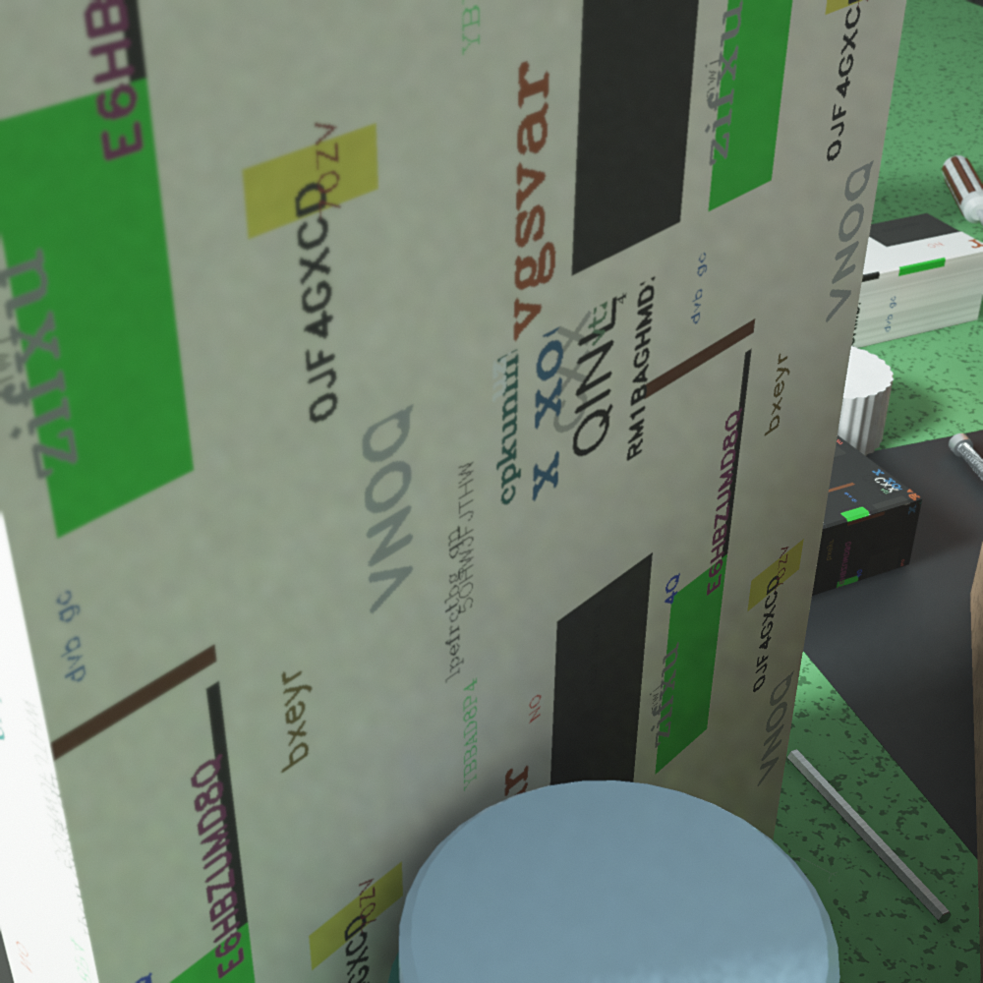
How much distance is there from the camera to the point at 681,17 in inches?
8.82

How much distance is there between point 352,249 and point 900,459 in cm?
41.3

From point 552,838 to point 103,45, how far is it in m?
0.153

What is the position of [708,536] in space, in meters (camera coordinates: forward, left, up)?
(0.298, -0.044, -0.009)

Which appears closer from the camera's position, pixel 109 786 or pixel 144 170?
pixel 144 170

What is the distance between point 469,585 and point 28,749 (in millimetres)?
78

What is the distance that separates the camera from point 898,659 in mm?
464

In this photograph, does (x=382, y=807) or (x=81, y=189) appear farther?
(x=382, y=807)

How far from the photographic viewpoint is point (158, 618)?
0.187 metres

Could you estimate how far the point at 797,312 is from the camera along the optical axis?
291mm

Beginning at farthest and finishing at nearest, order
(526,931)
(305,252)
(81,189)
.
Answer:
(526,931)
(305,252)
(81,189)

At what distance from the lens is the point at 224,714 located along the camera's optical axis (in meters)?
0.203

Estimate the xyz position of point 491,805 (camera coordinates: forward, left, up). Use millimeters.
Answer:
(271, 0, -57)

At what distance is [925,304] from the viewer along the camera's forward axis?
2.108 ft

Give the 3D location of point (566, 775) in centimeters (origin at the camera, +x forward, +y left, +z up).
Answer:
(29.0, -1.5, -5.5)

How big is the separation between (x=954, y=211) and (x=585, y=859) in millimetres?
603

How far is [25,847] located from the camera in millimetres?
202

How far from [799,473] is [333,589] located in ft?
0.466

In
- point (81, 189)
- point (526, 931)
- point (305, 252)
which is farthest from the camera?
point (526, 931)

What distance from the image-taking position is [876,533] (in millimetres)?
488

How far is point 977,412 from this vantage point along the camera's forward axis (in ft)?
1.949

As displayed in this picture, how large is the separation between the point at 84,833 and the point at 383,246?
0.085m
